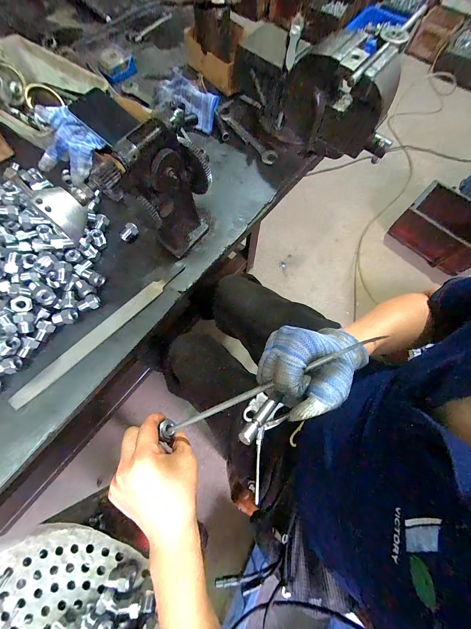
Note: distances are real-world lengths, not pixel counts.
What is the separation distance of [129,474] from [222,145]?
0.58 meters

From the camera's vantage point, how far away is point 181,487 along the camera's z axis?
23.0 centimetres

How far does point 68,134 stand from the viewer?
1.353ft

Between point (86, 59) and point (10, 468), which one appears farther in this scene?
point (86, 59)

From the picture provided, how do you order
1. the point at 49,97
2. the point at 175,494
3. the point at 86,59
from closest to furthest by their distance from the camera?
the point at 175,494 < the point at 49,97 < the point at 86,59

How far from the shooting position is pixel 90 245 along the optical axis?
39.1 cm

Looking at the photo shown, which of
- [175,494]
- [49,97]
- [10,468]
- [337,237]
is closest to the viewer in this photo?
[175,494]

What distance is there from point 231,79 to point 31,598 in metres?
0.92

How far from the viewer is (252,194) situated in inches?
18.54

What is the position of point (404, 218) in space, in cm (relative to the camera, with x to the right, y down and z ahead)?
(76.3, -43.2, 109.9)

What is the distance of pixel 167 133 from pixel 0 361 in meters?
0.37

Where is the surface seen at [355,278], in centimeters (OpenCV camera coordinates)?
(52.8, -15.8, 107.1)

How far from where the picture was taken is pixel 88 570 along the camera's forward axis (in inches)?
12.40

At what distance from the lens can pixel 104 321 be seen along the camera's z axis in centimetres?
37.2

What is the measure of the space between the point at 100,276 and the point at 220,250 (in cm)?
20.1

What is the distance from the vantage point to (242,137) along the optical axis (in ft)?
1.69

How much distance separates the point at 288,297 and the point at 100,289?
83.0 cm

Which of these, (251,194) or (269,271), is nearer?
(251,194)

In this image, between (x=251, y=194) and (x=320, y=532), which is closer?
(x=320, y=532)

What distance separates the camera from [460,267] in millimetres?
1069

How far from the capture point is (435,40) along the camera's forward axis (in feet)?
5.23

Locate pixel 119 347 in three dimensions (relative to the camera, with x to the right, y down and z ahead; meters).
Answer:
(-0.176, 0.049, 0.368)

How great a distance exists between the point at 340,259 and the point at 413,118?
1218 mm
